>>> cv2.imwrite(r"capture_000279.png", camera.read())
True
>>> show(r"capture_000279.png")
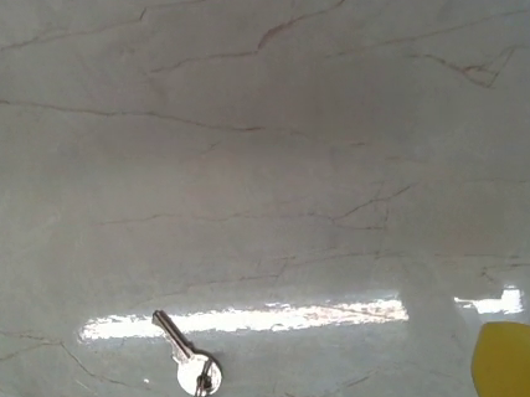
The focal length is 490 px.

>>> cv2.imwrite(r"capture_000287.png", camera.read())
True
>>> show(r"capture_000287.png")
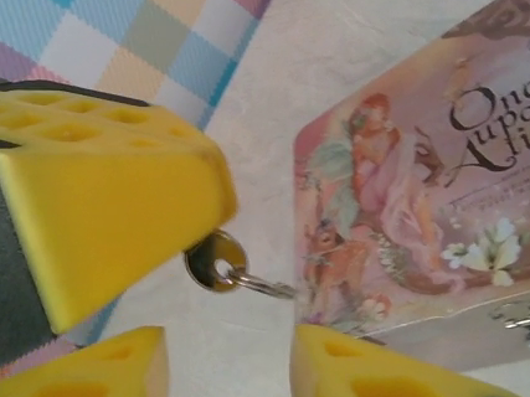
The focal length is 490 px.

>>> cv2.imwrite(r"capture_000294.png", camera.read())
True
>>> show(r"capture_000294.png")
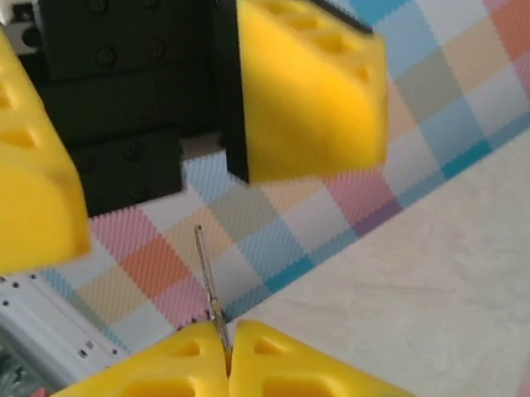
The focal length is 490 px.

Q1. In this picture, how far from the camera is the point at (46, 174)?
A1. About 0.069 m.

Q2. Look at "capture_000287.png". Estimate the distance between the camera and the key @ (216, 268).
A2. It's roughly 0.103 m from the lens.

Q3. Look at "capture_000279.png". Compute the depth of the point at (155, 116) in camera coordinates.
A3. Somewhere near 0.138 m.

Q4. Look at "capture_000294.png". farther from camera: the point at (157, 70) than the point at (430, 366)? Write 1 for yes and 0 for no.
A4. 0

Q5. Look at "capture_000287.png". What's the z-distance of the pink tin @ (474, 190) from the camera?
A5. It's 0.255 m away.

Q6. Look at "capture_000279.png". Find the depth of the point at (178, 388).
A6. Maybe 0.159 m.

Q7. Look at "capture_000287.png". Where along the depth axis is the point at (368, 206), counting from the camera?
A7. Estimated at 0.303 m.

